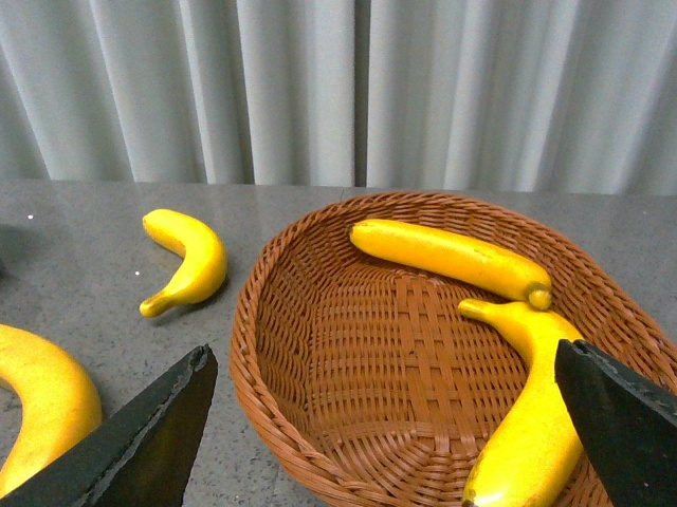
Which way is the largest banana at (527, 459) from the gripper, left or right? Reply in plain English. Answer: With respect to the fingers, the largest banana at (527, 459) is located on the right.
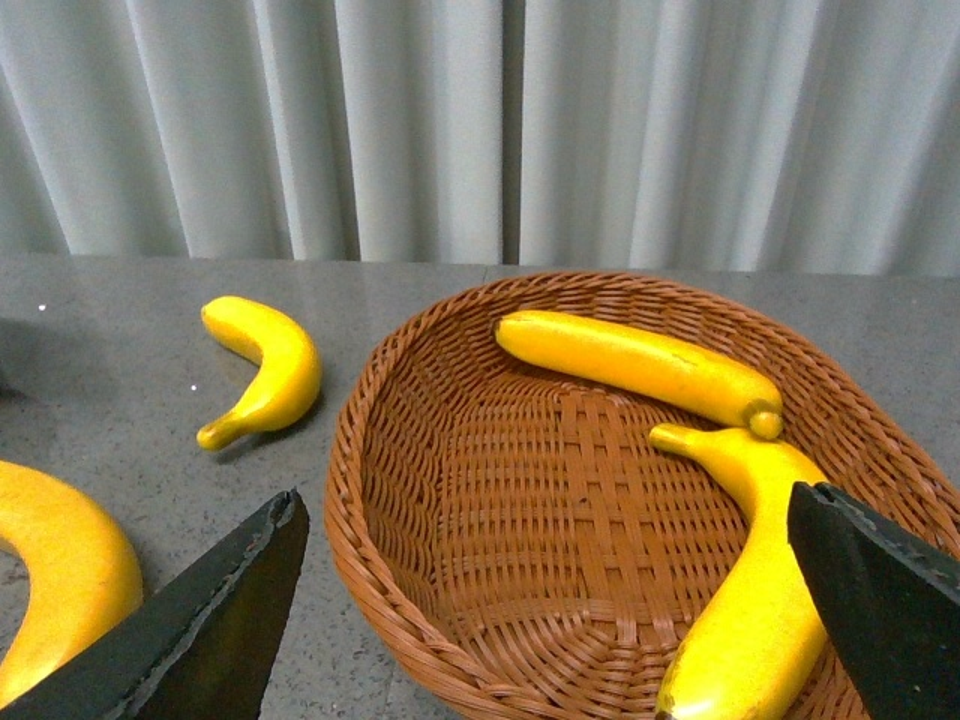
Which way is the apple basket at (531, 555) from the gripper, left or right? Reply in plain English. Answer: With respect to the fingers, the apple basket at (531, 555) is located on the right.
